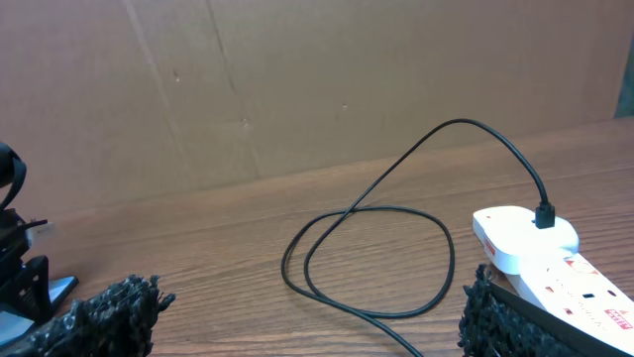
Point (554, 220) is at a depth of twenty-eight centimetres.
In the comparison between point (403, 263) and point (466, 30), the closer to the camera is point (403, 263).
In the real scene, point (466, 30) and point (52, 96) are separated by seventy-seven centimetres, point to point.
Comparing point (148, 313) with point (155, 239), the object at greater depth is point (155, 239).
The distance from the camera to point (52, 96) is sixty-two centimetres.
